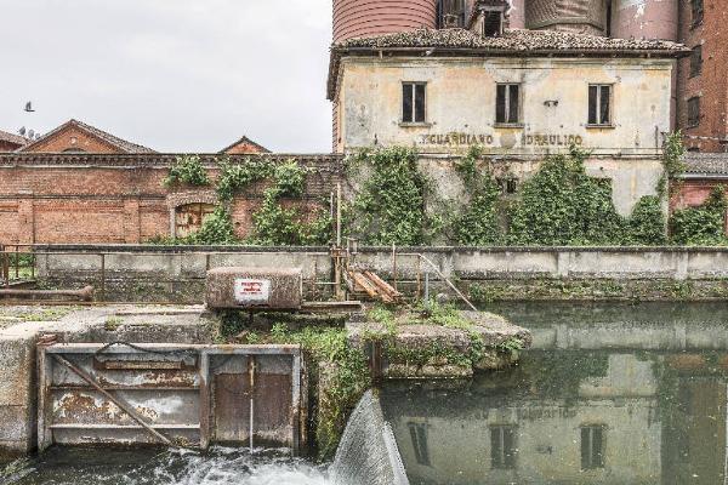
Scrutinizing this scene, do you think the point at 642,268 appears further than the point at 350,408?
Yes

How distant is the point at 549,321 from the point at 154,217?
14.6 m

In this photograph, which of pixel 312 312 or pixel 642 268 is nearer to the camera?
pixel 312 312

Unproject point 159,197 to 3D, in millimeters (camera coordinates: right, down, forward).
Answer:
(-7716, -1717, 20766)

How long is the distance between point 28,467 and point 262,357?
3.71 m

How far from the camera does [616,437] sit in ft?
27.9

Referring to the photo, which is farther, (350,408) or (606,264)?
(606,264)

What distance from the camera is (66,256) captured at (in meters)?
16.8

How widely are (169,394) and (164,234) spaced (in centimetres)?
1304

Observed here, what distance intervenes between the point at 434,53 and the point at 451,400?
15124 mm

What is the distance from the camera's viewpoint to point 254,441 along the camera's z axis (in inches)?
346

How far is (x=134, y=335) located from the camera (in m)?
9.15

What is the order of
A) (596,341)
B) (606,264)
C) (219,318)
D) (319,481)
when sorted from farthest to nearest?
(606,264) → (596,341) → (219,318) → (319,481)

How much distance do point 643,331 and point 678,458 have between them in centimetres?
778

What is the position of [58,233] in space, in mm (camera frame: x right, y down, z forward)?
(-11526, -344, 20781)

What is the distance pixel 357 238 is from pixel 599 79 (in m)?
11.2

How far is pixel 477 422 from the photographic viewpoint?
8867 millimetres

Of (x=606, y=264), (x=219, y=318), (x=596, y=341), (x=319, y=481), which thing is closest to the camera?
(x=319, y=481)

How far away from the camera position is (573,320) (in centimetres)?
1595

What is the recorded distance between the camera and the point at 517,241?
20.9m

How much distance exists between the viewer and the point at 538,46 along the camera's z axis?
20672 mm

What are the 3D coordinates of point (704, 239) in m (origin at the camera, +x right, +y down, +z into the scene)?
(13.14, -0.12, 21.25)

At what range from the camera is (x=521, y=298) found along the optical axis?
18.2 meters
